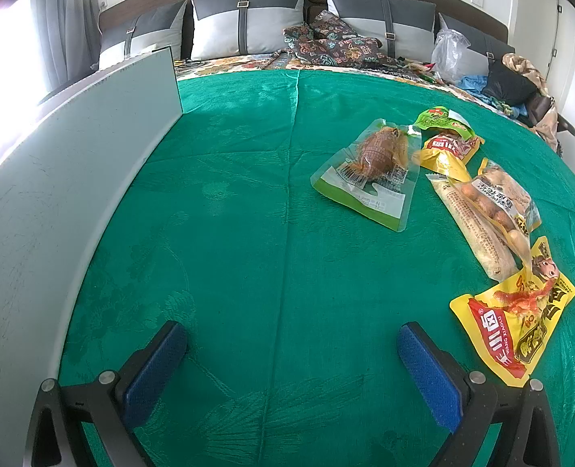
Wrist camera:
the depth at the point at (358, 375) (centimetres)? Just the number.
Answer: 9.6
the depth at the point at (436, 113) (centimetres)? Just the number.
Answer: 23.7
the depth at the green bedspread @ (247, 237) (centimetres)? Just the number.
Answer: 14.8
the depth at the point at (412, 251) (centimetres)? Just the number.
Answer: 14.0
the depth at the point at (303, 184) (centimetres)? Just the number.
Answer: 17.9
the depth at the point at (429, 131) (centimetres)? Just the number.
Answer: 24.3
